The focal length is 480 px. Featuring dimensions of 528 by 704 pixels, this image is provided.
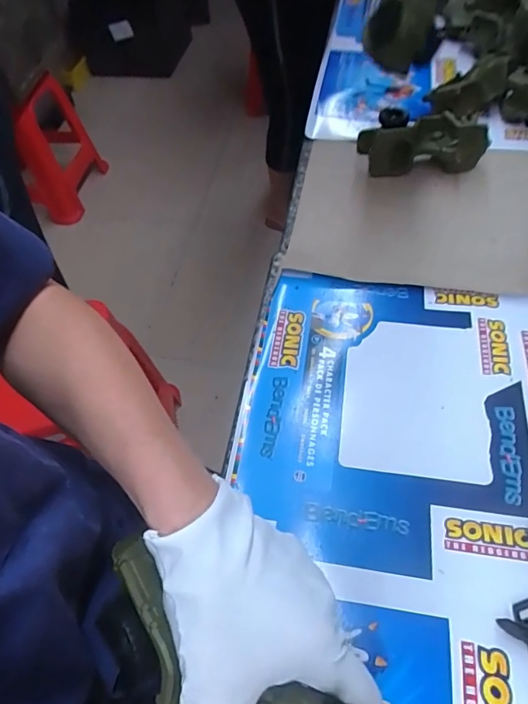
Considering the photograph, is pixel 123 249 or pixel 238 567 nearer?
pixel 238 567

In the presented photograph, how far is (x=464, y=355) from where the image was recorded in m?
0.559

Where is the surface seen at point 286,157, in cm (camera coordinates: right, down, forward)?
(6.7, -59.0, 145.6)

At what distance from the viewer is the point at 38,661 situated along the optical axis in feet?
0.689

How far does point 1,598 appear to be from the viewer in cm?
19.5

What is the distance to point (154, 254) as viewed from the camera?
2113mm

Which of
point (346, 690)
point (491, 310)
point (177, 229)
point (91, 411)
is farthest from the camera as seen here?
point (177, 229)

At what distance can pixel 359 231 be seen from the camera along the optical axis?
2.449ft

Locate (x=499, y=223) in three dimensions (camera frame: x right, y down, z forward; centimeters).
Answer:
(33.7, -18.4, 68.7)

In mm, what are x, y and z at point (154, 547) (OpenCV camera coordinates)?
(-53, 95, 233)

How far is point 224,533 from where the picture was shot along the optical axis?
0.235 meters

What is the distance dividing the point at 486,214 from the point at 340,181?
0.743ft

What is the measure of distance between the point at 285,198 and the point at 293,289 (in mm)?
1061

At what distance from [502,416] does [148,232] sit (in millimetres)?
1793

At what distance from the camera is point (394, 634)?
41.1 cm

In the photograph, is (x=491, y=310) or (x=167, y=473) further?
(x=491, y=310)

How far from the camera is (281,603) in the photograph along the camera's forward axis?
0.750 ft

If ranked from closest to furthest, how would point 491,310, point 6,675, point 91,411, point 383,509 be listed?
1. point 6,675
2. point 91,411
3. point 383,509
4. point 491,310

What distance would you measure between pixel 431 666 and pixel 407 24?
68.9cm

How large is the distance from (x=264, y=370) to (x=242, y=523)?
0.327m

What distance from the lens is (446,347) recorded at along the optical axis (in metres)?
0.567

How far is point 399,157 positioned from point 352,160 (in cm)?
8.0

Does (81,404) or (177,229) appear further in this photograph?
(177,229)
